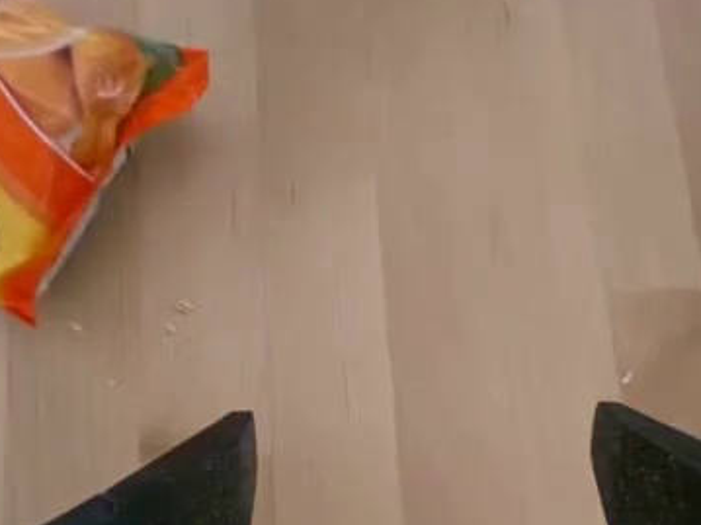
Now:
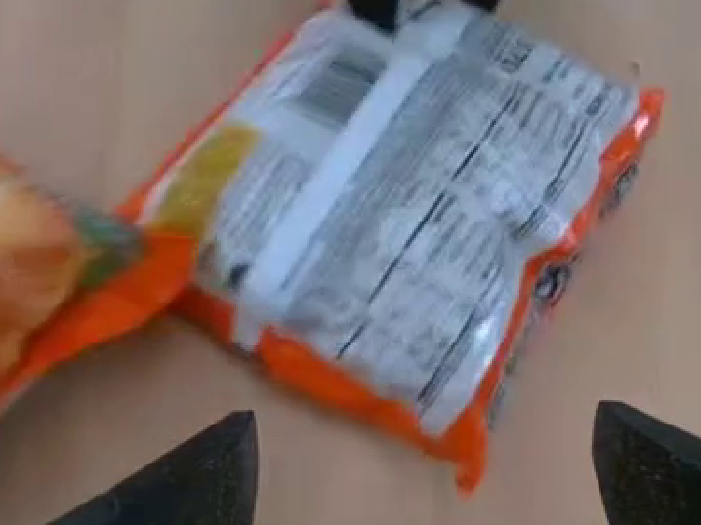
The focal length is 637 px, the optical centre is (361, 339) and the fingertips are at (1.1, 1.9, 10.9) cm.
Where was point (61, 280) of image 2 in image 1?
[134, 83]
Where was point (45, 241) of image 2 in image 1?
[121, 58]
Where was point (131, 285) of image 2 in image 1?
[176, 85]
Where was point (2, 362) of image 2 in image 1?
[109, 137]
